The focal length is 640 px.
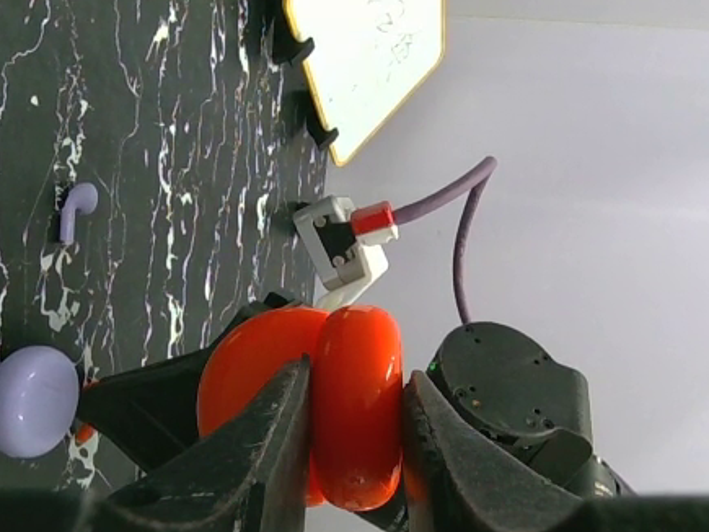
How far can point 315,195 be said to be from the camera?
0.804 metres

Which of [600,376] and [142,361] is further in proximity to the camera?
[600,376]

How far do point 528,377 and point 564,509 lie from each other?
19.1 cm

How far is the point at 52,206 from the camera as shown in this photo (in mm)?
308

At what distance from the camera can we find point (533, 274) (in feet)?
2.717

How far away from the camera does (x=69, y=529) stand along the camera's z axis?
35 millimetres

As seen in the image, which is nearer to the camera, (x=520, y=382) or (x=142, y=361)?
(x=520, y=382)

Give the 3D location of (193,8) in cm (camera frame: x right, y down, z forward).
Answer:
(-10.9, -17.3, 43.8)

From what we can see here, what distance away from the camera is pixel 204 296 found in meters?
0.491

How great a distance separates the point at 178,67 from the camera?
42.2 centimetres

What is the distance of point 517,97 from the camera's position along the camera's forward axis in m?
0.858

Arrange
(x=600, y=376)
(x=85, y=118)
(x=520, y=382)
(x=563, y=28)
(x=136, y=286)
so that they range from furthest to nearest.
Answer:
(x=563, y=28), (x=600, y=376), (x=136, y=286), (x=85, y=118), (x=520, y=382)

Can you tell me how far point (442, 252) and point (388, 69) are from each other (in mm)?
246

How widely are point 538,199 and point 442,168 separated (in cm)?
13.3

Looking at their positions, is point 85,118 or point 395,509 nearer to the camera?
point 395,509

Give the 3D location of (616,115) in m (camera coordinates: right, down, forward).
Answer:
(0.342, -0.196, 0.833)

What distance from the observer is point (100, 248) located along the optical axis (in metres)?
0.350

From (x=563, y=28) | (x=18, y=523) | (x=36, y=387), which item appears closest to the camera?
(x=18, y=523)

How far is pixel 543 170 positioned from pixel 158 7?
1.904 ft

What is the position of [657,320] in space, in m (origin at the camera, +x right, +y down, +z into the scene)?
(0.382, 0.069, 0.793)

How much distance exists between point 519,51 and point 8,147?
73.3 cm

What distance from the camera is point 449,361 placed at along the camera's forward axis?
0.247m

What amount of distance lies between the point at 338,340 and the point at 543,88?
0.799 m
